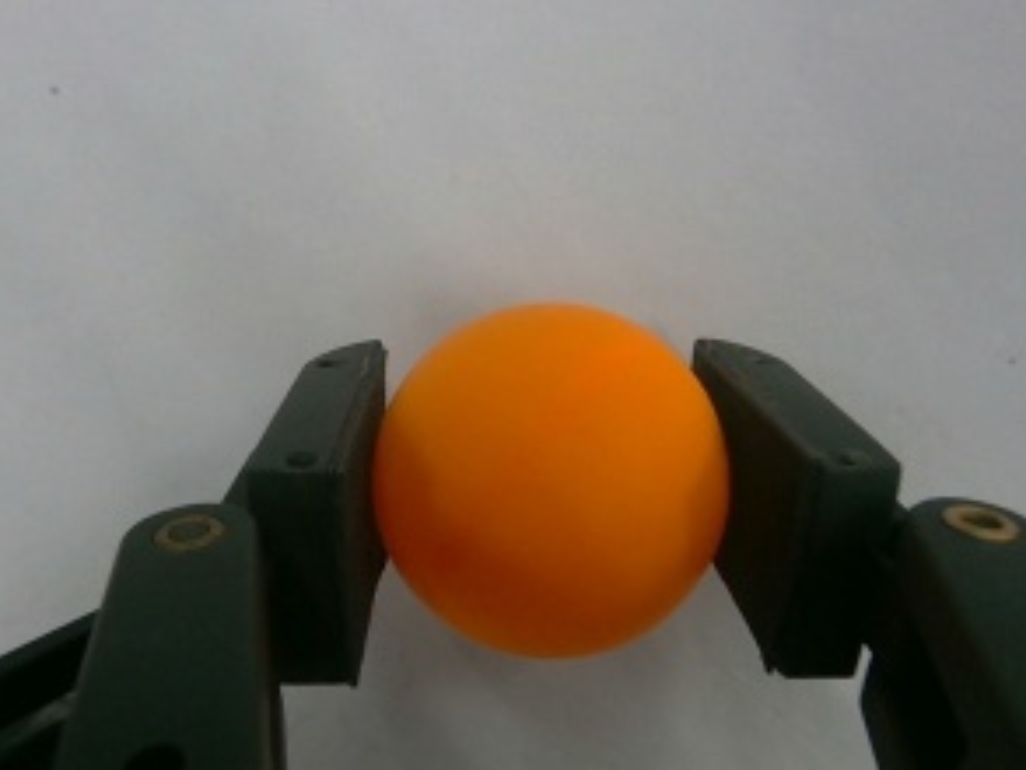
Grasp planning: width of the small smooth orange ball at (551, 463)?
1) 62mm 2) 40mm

2

